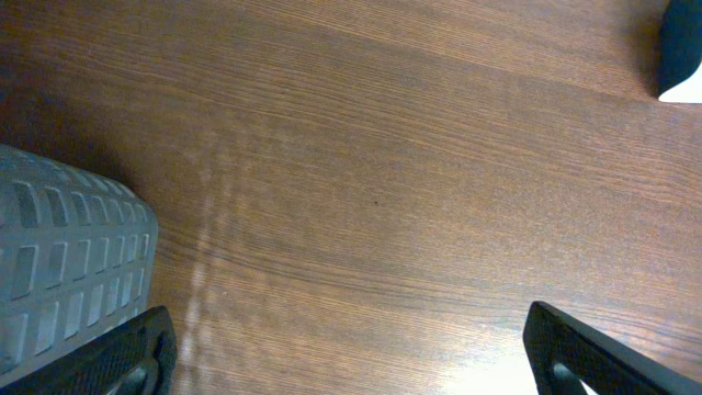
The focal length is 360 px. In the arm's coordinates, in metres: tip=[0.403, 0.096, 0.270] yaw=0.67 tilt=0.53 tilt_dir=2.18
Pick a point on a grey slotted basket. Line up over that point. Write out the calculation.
Grey slotted basket: pixel (79, 228)
Spot straight below the gripper: (341, 249)
Error right in the picture: about -0.168 m
Error up in the picture: about 0.023 m
Picture right, in the arm's axes = (cos(yaw), sin(yaw)) = (cos(0.67), sin(0.67)) = (0.784, 0.621)
Picture up, in the arm's axes = (-sin(yaw), cos(yaw)) = (-0.621, 0.784)
Move = error right * picture right + error up * picture up = -0.168 * (0.784, 0.621) + 0.023 * (-0.621, 0.784) = (-0.146, -0.086) m
New position = tip + move = (0.403, 0.096) + (-0.146, -0.086) = (0.257, 0.010) m
Distance to move = sqrt((-0.146)^2 + (-0.086)^2) = 0.169 m
Lined up before the move (within 0.02 m)? 0.169 >= 0.02, so no
